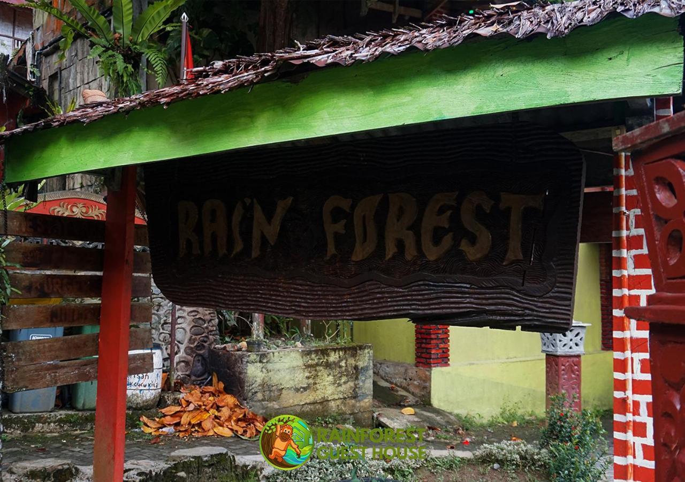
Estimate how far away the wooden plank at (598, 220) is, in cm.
282.2
